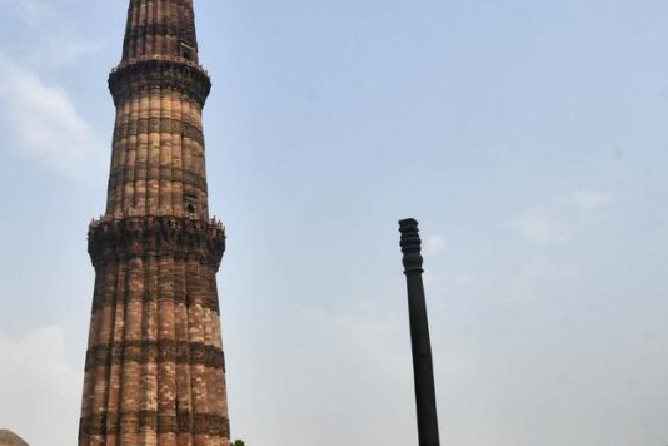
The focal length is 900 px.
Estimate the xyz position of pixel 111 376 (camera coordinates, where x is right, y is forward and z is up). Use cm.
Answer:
(-847, 3359, -584)

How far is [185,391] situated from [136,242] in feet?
20.2

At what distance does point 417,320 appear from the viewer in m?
11.9

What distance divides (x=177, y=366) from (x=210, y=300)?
133 inches

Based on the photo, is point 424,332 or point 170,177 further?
point 170,177

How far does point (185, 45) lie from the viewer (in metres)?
39.5

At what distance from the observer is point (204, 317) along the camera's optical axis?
3548 centimetres

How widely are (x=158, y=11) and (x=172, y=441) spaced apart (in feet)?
61.4

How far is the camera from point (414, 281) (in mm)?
12167

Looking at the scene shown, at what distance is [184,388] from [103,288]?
531cm

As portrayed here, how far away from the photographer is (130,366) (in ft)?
110

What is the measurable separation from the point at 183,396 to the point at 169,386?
68cm

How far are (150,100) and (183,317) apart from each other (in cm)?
943

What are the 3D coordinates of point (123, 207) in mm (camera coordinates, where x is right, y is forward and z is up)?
(-8577, 35940, 640)

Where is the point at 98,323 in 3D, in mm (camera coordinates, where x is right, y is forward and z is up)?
(-9340, 34849, -3984)

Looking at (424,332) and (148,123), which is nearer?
(424,332)

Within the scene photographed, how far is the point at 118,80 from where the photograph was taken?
38.2 m

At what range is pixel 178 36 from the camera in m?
39.3

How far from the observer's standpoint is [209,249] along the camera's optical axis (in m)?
36.6

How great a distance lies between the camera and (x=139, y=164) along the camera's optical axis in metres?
36.4
